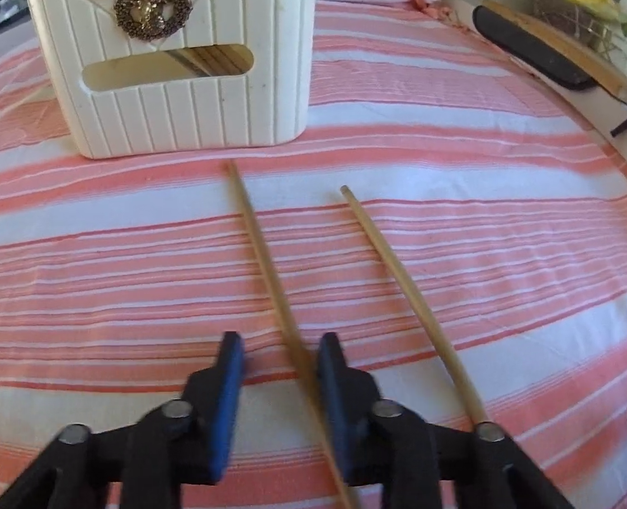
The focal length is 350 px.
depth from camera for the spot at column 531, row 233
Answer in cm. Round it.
18
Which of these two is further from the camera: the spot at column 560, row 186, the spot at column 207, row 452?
spot at column 560, row 186
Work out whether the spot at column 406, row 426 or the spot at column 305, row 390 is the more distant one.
spot at column 305, row 390
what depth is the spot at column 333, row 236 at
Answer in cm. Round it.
16
